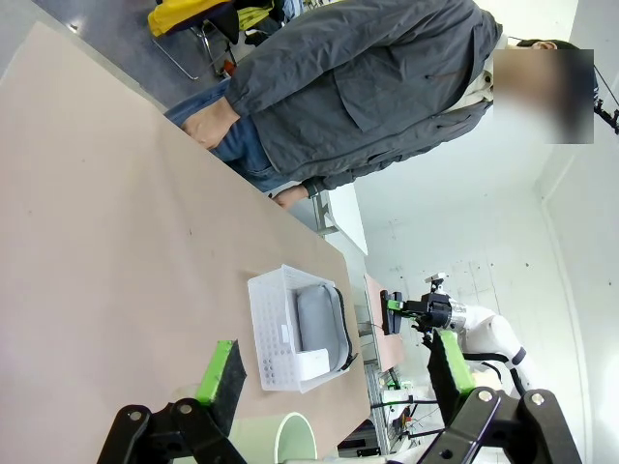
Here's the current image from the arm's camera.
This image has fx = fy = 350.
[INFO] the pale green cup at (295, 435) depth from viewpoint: 0.3 m
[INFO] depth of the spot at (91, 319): 0.3 m
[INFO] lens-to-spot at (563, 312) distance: 2.9 m
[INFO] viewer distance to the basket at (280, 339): 0.6 m
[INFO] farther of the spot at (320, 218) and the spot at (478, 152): The spot at (478, 152)
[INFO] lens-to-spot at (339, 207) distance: 1.5 m
